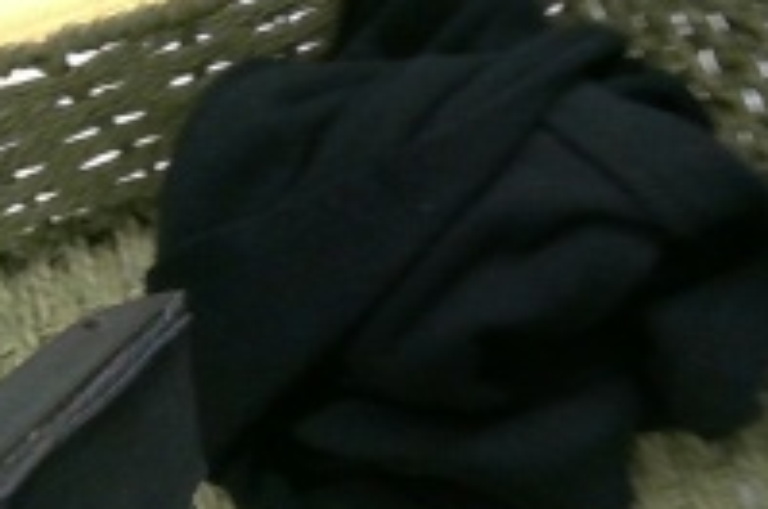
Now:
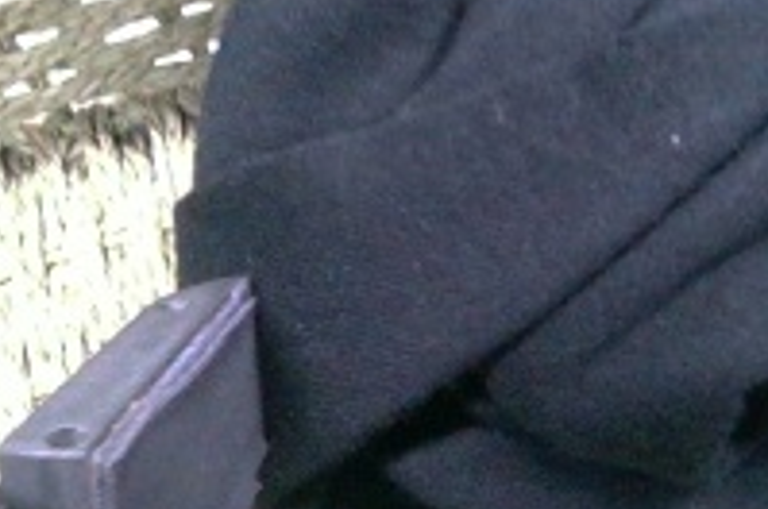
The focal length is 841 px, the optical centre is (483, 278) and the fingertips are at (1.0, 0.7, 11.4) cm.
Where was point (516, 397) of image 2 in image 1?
[362, 368]
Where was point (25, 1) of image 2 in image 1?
[23, 147]
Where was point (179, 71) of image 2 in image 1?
[135, 186]
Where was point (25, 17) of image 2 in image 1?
[22, 157]
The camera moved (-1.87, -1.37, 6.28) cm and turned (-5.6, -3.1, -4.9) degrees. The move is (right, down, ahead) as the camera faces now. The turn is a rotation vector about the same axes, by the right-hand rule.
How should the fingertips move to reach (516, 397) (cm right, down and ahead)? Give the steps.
Match in image 1: (362, 368)
Lens distortion: small
Without the rotation = (362, 368) rotated by (5.6, 3.1, 4.9) degrees = (405, 277)
Disparity in y = 277 - 397 = -120 px
Pixels from centre = 277 - 278 = -1 px
Depth = (focal length * move down - pixels from centre * move ahead) / disparity = (841 * (-1.37) - (-1) * 6.28) / (-120) = (-1152.17 - (-6.28)) / (-120) = -1145.89 / (-120) = 9.5 cm
Right of the camera = (x - centre x) * depth / focal length = (516 - 483) * 9.5 / 841 = 0.4 cm
Down from the camera = (y - centre y) * depth / focal length = (397 - 278) * 9.5 / 841 = 1.3 cm
Offset = (right, down, depth) - fingertips = (0.4, 1.3, 9.5) - (1.0, 0.7, 11.4) = (-0.6, 0.6, -1.9) cm
Between the fingers? yes
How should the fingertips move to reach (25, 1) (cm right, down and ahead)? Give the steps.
Match in image 1: (23, 147)
Lens distortion: small
Without the rotation = (23, 147) rotated by (5.6, 3.1, 4.9) degrees = (87, 29)
Disparity in x = 87 - 25 = 62 px
Pixels from centre = 87 - 483 = -396 px
Depth = (focal length * move right - pixels from centre * move ahead) / disparity = (841 * (-1.87) - (-396) * 6.28) / 62 = (-1572.67 - (-2486.88)) / 62 = 914.21 / 62 = 14.7 cm
Right of the camera = (x - centre x) * depth / focal length = (25 - 483) * 14.7 / 841 = -8.0 cm
Down from the camera = (y - centre y) * depth / focal length = (1 - 278) * 14.7 / 841 = -4.8 cm
Offset = (right, down, depth) - fingertips = (-8.0, -4.8, 14.7) - (1.0, 0.7, 11.4) = (-9.0, -5.5, 3.3) cm
Between the fingers? no
